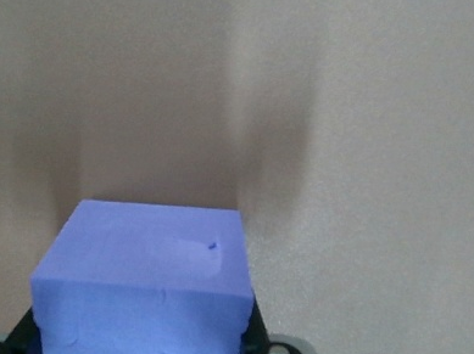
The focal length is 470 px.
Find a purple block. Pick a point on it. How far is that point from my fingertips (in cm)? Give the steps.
Where the fingertips would meet: pixel (147, 327), depth ≈ 16.4 cm
Purple block: pixel (144, 296), depth ≈ 12.0 cm
Ahead = object depth - fingertip depth = 12.0 - 16.4 = -4.4 cm
Right of the fingertips ≈ 0.2 cm
Down from the fingertips ≈ -2.5 cm
Distance = sqrt(ahead^2 + right^2 + down^2) = sqrt((-4.4)^2 + 0.2^2 + (-2.5)^2) = 5.1 cm
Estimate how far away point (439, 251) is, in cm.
17.7
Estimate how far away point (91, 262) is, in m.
0.13
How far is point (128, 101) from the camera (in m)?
0.17
